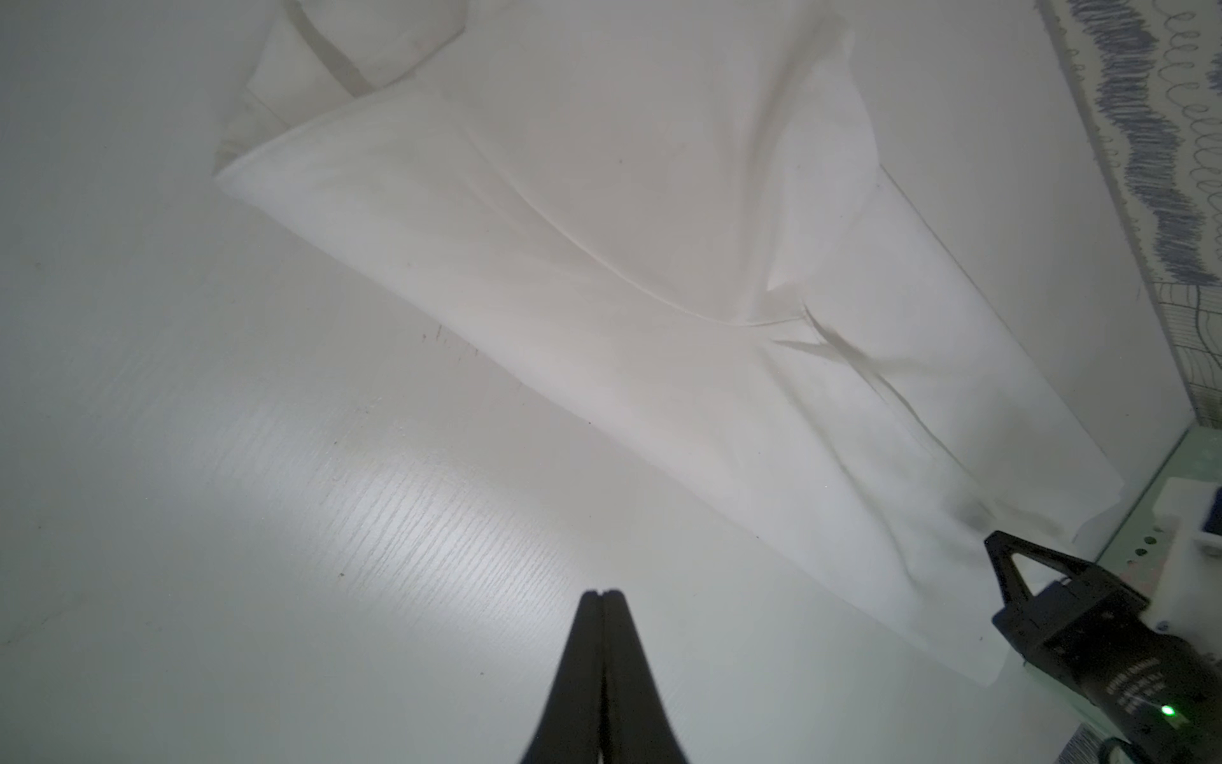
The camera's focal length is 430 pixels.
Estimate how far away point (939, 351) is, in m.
0.316
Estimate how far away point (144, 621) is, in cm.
19.8
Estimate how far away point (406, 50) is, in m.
0.183
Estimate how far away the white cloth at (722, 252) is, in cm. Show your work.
Real size ~ 24.1 cm
Edges: (605, 430), (846, 66)
Size in the image = sqrt((846 - 605)**2 + (430 - 66)**2) = 437 px
Distance = focal length * real size / size in the image = 430 * 24.1 / 437 = 23.7 cm
